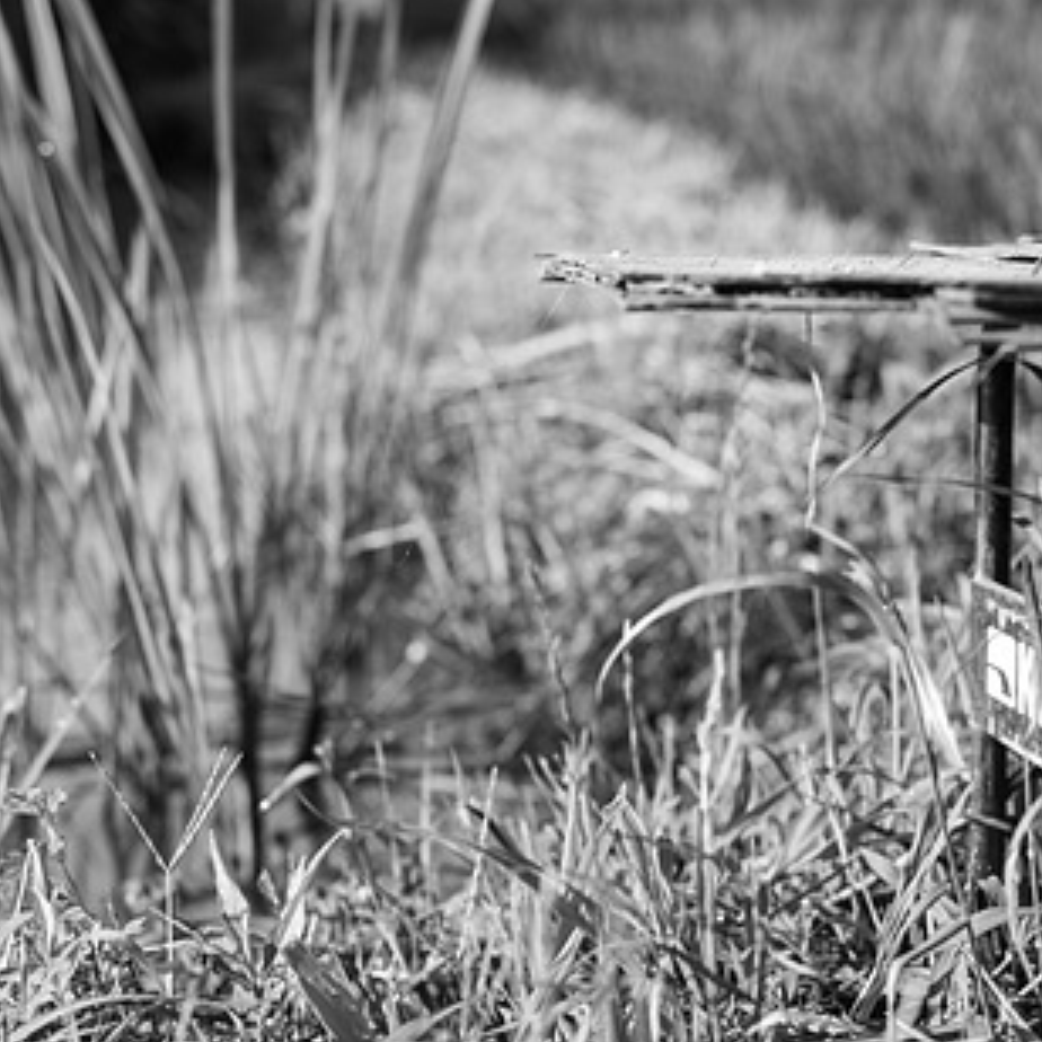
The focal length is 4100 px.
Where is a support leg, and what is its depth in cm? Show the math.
Position in the image: (992, 570)
Edges: (986, 874), (992, 346)
Apparent size = √((992 − 986)² + (874 − 346)²) = 528 px
Physical size ≈ 36.4 cm
Distance = focal length × physical size ÷ apparent size = 4100 × 36.4 ÷ 528 = 282.7 cm
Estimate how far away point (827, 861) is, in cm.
298.2
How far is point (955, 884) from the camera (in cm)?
276.8
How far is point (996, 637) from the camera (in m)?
2.820
